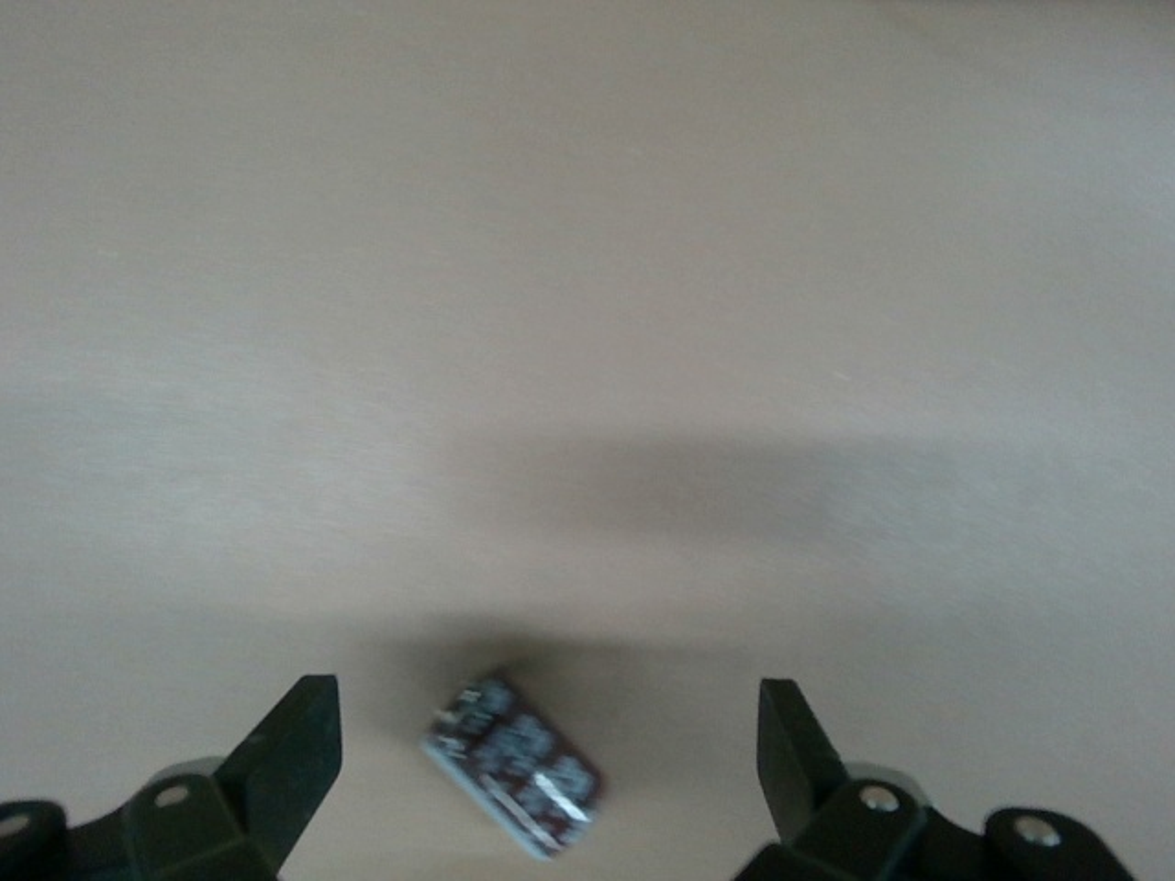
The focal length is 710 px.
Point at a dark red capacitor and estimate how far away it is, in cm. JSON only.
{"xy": [513, 768], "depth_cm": 19.1}
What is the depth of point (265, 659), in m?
0.21
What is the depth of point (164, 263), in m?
0.21
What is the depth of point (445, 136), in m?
0.22
